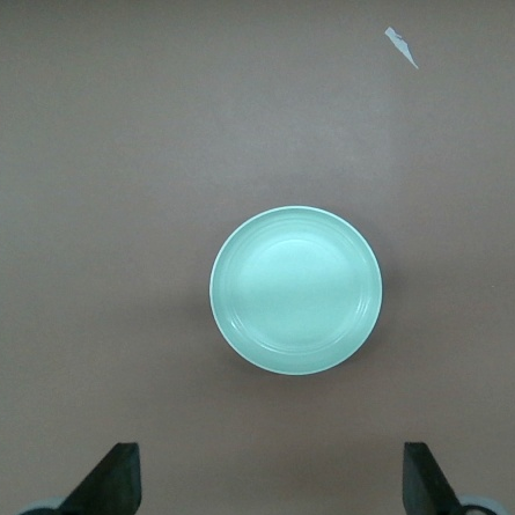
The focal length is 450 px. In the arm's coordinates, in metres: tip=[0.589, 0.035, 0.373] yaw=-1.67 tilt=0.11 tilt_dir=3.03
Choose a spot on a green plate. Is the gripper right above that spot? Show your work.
Green plate: at (295, 282)
Where the gripper would land: (292, 273)
Error right in the image ≈ 0.004 m
Error up in the image ≈ -0.012 m
Image right, in the arm's axes = (cos(yaw), sin(yaw)) = (cos(-1.67), sin(-1.67)) = (-0.099, -0.995)
Image up, in the arm's axes = (-sin(yaw), cos(yaw)) = (0.995, -0.099)
Move = error right · image right + error up · image up = 0.004 · (-0.099, -0.995) + (-0.012) · (0.995, -0.099) = (-0.012, -0.003) m
Target = tip + move = (0.589, 0.035) + (-0.012, -0.003) = (0.577, 0.032) m
Distance to move = √((-0.012)² + (-0.003)²) = 0.012 m
Lined up (within 0.02 m)? 0.012 < 0.02, so yes
